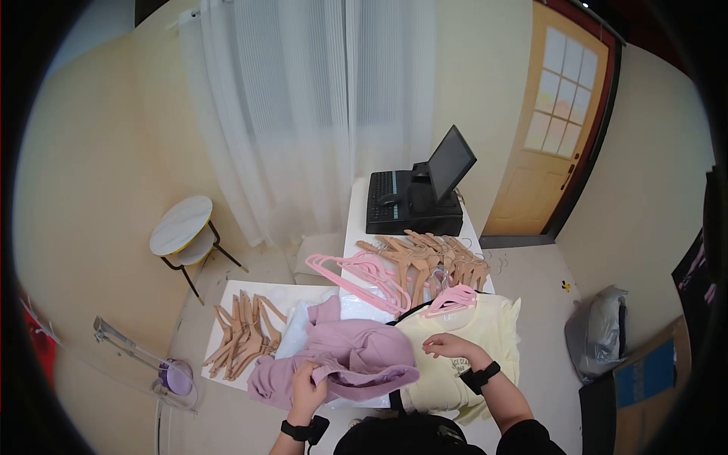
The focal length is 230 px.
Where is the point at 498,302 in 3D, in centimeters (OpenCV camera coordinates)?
(45.7, 27.0, 68.6)

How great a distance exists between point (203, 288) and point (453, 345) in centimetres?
185.1

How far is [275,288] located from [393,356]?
598mm

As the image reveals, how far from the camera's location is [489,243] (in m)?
1.832

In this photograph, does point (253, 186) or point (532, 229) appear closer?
point (253, 186)

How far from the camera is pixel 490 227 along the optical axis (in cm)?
170.1

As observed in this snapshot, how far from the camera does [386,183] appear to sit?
111.1cm

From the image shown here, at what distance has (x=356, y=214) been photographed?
3.553ft

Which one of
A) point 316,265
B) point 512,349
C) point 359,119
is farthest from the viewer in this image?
point 359,119

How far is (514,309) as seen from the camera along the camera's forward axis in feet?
2.141

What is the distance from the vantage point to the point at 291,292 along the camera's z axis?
0.913 metres

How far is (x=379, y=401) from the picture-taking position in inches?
21.24

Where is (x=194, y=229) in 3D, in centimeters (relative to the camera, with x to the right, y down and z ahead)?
(-101.5, 2.7, 109.7)

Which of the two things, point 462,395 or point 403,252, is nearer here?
point 462,395

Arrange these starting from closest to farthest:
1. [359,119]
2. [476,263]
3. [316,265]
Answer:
[476,263]
[316,265]
[359,119]

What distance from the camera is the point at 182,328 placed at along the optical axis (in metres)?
1.286

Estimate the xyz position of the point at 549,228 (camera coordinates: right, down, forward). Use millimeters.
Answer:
(1728, 34, 1708)

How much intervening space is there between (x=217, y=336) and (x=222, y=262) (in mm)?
1157

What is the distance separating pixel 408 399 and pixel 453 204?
0.756 metres

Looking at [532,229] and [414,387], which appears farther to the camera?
[532,229]

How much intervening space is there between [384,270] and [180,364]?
1.491 metres

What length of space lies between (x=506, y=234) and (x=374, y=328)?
1.647m

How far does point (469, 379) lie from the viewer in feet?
1.267
